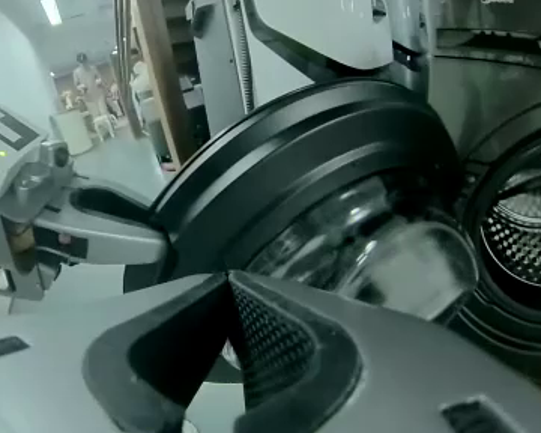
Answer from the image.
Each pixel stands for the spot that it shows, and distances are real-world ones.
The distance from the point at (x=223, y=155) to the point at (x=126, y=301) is 11.3 cm.
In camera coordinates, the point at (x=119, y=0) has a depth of 106.0 cm.
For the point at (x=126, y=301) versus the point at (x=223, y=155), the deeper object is the point at (x=223, y=155).
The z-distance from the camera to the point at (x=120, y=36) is 144.0 cm.
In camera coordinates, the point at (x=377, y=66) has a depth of 55.2 cm.
